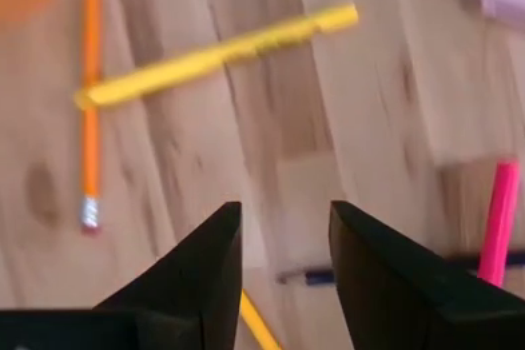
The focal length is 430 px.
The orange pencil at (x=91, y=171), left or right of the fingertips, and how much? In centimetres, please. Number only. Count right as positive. -9.1
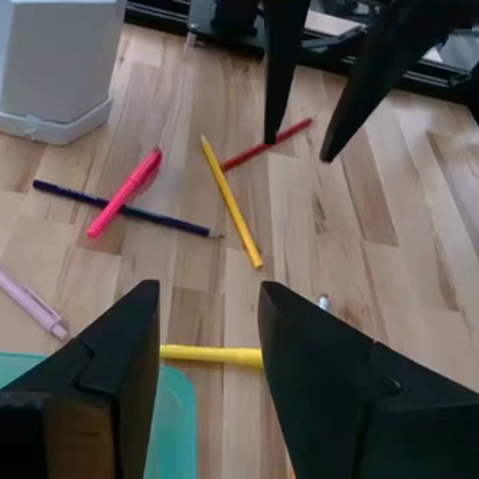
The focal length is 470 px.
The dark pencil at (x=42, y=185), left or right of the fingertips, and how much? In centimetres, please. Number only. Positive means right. -12.7
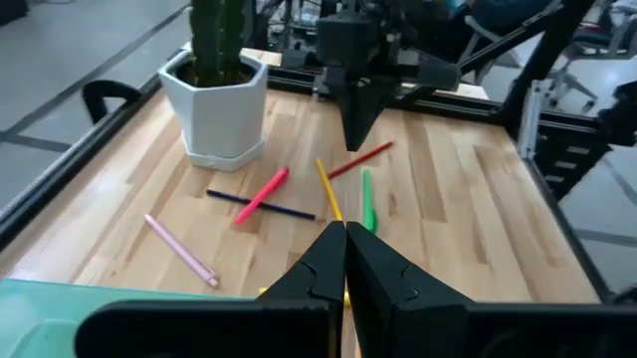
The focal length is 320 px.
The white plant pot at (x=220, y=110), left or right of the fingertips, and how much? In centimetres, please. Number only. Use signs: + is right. -14.6
